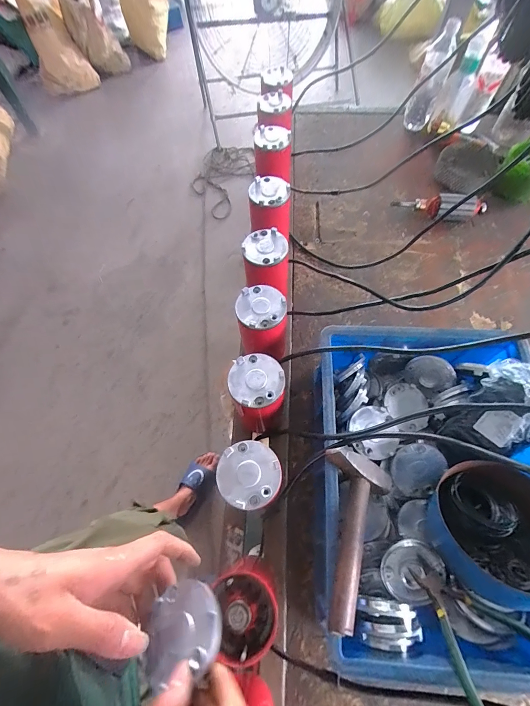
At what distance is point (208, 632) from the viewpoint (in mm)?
265

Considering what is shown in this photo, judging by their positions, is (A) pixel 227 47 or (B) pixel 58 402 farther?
(A) pixel 227 47

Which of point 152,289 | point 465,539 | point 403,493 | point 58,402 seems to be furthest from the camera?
point 152,289

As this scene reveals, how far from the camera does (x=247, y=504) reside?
36.7 cm

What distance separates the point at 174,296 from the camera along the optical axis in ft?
5.634

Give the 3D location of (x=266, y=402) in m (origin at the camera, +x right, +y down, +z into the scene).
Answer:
(0.002, 0.064, 0.422)

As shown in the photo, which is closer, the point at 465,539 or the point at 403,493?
the point at 465,539

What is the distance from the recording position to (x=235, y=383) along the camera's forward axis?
0.439 m

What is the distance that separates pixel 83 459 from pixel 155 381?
433 millimetres

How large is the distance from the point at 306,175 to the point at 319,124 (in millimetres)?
257

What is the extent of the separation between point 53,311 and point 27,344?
21.9cm

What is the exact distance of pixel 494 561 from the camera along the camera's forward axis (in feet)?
1.242

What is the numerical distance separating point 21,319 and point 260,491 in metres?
1.927

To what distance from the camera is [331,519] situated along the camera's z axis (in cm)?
38.3

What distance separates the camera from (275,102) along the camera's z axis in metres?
0.766

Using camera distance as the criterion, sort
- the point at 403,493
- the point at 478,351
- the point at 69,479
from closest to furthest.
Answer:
the point at 403,493 → the point at 478,351 → the point at 69,479

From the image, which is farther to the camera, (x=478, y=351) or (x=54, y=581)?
(x=478, y=351)

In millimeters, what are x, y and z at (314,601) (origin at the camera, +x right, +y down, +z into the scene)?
(69, 349, 459)

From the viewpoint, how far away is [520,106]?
1.442 feet

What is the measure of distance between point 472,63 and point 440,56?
78 mm

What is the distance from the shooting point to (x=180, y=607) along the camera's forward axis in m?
0.291

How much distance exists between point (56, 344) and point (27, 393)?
0.861ft

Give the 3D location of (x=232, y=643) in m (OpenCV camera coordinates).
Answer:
(-0.034, 0.306, 0.343)
